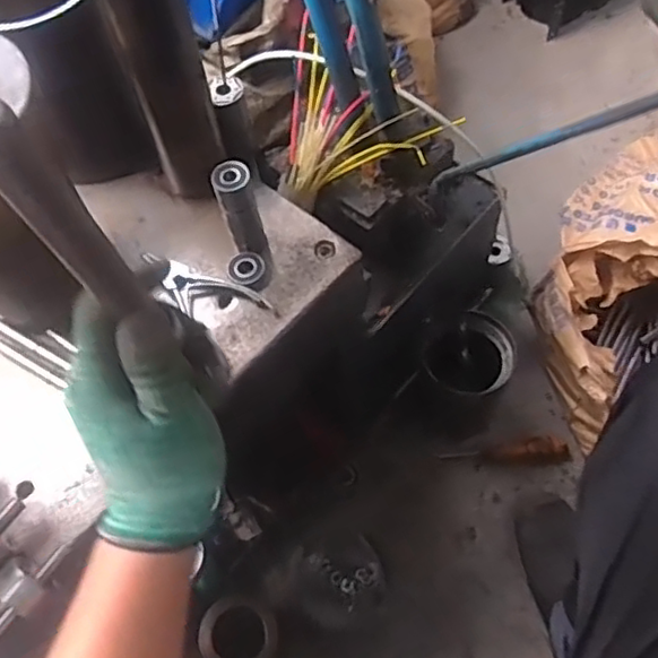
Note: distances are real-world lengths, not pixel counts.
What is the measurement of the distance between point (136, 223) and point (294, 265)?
0.531 ft

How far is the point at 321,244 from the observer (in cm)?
64.8

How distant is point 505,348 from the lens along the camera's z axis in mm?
899

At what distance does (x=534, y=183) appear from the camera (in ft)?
3.753

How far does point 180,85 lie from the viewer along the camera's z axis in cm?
57.7

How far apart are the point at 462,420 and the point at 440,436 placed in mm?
42

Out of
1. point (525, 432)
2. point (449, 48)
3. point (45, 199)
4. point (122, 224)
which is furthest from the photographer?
point (449, 48)

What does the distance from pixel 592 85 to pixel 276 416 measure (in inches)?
36.03

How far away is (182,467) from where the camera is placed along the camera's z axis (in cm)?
35.8

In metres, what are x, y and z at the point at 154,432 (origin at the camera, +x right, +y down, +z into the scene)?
(-0.087, 0.051, 0.344)

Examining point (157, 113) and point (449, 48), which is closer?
point (157, 113)

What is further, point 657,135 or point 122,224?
point 657,135

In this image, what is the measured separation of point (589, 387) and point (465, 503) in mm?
233

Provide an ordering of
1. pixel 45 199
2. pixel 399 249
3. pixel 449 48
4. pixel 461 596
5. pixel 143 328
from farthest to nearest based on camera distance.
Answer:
pixel 449 48, pixel 461 596, pixel 399 249, pixel 143 328, pixel 45 199

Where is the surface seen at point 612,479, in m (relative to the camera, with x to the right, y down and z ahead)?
(0.218, 0.116, 0.533)

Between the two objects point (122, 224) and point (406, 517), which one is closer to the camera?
point (122, 224)

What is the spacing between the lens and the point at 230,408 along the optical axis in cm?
94.0

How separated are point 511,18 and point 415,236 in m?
0.857

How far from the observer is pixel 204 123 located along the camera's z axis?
24.38 inches

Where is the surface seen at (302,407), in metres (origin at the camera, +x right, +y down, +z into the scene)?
(-0.037, 0.109, 0.963)

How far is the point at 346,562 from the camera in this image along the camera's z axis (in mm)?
920

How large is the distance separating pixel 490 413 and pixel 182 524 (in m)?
0.721

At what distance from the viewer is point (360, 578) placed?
0.906 metres
